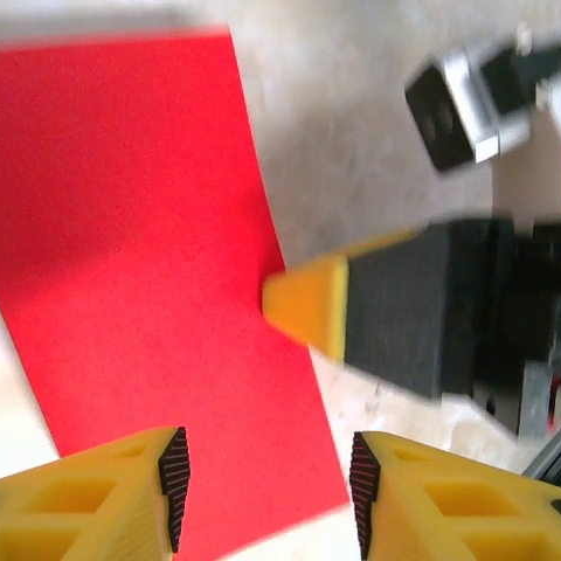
**Question:** What is the remaining forward travel for the fingers to reach the red paper seen at x=99, y=163? (Unit: cm) Number only.
**Answer:** 7.7

**Question:** alignment move for the red paper seen at x=99, y=163? (Unit: cm)
**Answer:** 5.4 to the left, 4.3 up

